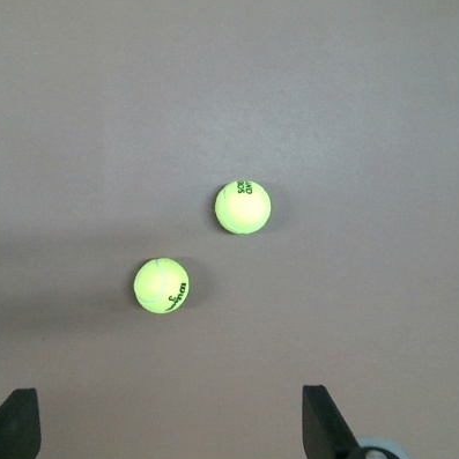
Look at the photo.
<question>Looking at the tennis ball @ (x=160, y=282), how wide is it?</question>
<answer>6.6 cm</answer>
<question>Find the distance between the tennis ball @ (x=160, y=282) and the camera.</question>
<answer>53.1 cm</answer>
